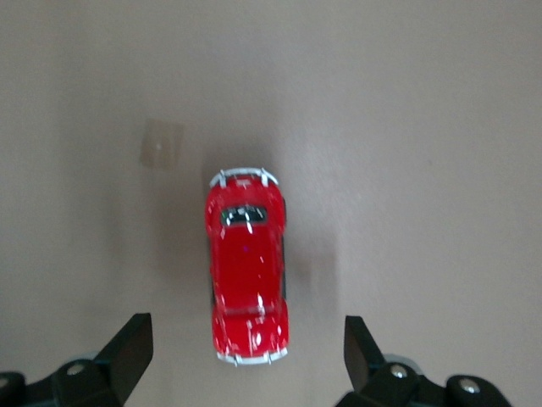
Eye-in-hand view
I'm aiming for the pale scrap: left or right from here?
left

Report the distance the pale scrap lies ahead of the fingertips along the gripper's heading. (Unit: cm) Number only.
4.3

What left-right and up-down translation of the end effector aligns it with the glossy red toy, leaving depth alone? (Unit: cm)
left by 0.3, up by 2.0

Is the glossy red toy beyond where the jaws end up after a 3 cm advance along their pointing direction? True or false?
false

